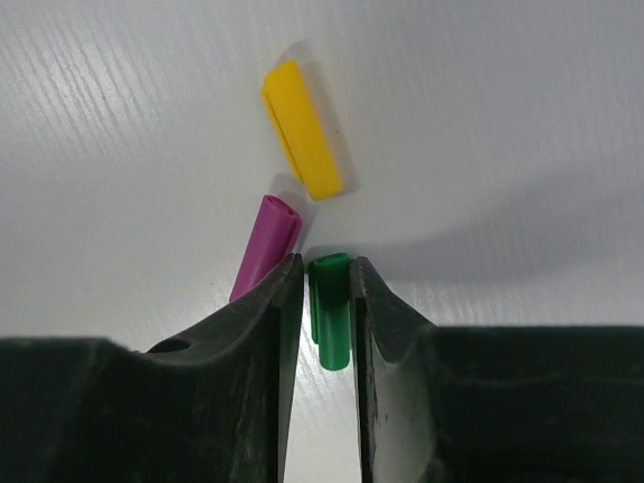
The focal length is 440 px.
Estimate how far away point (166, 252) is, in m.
0.156
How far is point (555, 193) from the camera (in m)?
0.136
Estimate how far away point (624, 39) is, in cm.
12.2
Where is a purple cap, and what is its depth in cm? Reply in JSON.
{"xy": [276, 226], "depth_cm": 14.1}
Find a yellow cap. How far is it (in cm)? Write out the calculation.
Position in the image: (284, 91)
Opposite edges: (275, 68), (325, 197)
Apparent span = sqrt((325 - 275)**2 + (197 - 68)**2) = 138 px
True span ~ 4.1 cm
Distance = focal length * true span / apparent span = 440 * 4.1 / 138 = 13.1 cm
